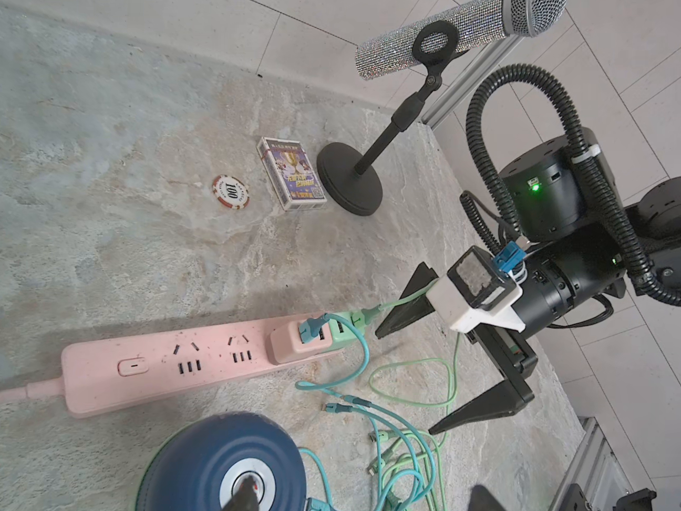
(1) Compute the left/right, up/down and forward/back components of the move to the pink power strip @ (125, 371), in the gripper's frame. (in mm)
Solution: Left 162 mm, then down 62 mm, then forward 130 mm.
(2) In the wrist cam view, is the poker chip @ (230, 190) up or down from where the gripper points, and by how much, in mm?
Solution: Up 11 mm.
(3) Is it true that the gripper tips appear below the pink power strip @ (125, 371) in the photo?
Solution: Yes.
